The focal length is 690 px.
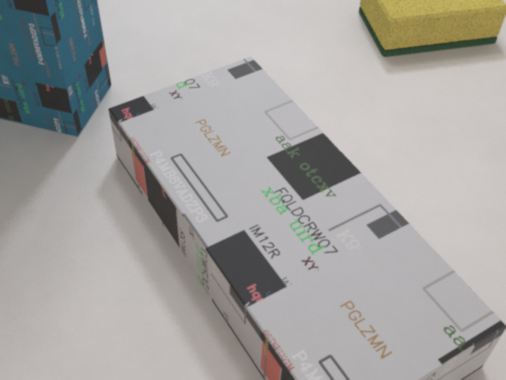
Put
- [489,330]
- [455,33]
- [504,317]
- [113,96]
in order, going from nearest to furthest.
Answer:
1. [489,330]
2. [504,317]
3. [113,96]
4. [455,33]

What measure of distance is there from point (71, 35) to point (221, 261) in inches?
6.81

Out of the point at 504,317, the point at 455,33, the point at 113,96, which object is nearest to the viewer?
the point at 504,317

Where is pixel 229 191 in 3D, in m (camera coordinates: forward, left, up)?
(0.369, 0.013, -0.001)

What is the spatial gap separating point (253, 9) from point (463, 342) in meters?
0.334

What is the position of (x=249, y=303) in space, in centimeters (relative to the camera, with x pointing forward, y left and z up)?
(32.4, 0.2, -5.3)

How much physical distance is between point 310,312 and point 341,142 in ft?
0.538

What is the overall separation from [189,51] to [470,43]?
8.40 inches

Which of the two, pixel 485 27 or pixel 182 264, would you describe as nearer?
pixel 182 264

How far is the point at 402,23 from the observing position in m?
0.494

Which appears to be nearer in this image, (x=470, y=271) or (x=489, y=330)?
(x=489, y=330)

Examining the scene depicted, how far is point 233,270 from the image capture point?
0.336 metres

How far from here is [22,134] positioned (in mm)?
453

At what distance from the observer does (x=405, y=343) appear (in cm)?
31.3

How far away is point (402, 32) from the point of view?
19.72 inches

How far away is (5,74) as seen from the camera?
42.7cm

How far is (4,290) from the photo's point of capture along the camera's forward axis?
1.230 feet

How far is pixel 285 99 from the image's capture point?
419mm

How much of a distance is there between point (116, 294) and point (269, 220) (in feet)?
0.309

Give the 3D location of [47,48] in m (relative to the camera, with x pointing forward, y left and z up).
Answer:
(0.400, 0.119, 0.082)

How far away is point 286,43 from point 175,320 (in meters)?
0.249

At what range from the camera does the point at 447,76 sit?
1.652 ft

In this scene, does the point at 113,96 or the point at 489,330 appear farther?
the point at 113,96
